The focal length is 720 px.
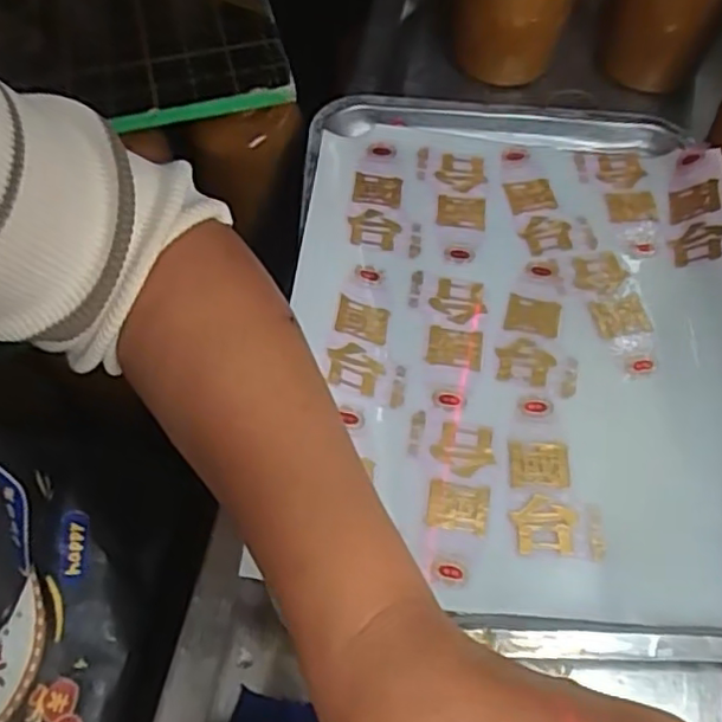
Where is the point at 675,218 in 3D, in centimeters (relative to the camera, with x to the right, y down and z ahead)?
(20.0, -9.1, 45.0)

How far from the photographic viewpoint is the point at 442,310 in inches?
16.51

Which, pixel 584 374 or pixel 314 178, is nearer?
pixel 584 374

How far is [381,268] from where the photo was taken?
0.43m

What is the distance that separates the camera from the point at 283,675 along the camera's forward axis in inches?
12.53

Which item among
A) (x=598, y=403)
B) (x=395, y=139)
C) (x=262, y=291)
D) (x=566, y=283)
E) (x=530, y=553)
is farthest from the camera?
(x=395, y=139)

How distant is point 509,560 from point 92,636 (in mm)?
195

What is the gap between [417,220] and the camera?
451mm

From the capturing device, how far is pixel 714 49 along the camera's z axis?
1.640 ft

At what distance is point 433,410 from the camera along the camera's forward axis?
38.7cm

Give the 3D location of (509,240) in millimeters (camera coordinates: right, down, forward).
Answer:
(94, -75, 449)

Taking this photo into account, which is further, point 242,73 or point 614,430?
point 242,73

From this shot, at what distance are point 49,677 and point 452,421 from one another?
221 mm

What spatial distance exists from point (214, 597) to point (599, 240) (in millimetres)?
306

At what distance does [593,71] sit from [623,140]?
0.10m

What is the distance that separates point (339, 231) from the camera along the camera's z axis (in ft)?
1.44

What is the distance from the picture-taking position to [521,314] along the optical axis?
42.0 centimetres

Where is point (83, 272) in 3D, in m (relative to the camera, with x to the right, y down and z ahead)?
(-0.103, -0.033, 0.275)

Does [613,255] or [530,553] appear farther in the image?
[613,255]

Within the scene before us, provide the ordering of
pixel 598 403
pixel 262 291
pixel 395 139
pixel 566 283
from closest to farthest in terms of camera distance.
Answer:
pixel 262 291, pixel 598 403, pixel 566 283, pixel 395 139

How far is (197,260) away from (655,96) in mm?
394

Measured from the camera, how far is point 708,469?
36.3 cm

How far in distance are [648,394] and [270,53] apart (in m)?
0.34
